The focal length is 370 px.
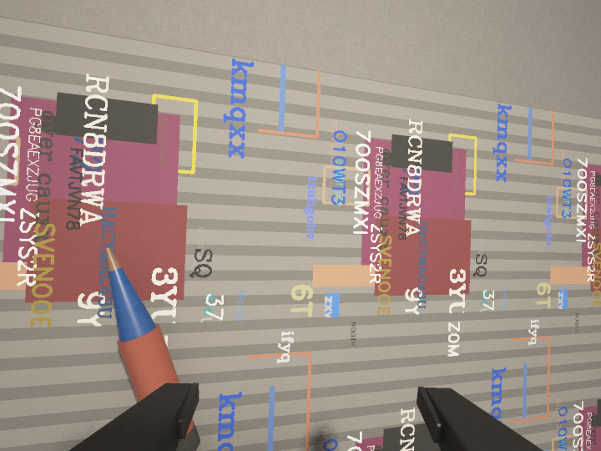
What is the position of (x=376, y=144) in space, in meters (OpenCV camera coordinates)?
(0.041, -0.044, 0.200)

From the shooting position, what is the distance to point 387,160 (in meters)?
0.202

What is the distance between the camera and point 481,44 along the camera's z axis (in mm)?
1083

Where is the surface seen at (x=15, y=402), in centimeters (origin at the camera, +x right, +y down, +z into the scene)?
(-11.7, 7.3, 15.1)

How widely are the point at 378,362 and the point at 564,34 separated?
1443 mm

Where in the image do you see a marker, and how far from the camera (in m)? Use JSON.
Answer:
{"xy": [143, 344], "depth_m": 0.149}

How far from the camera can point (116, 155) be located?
163 mm

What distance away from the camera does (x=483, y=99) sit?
0.223 m

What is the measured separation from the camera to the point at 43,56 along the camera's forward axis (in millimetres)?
155

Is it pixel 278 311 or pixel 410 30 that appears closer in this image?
pixel 278 311

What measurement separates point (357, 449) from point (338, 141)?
16.3 centimetres

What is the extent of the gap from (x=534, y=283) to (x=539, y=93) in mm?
1182

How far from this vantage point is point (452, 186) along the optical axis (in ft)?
0.704

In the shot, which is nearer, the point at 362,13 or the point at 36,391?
the point at 36,391

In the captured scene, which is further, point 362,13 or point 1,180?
point 362,13

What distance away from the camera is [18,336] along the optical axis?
5.96 inches

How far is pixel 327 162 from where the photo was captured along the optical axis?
0.192 m

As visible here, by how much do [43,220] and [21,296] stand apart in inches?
1.26
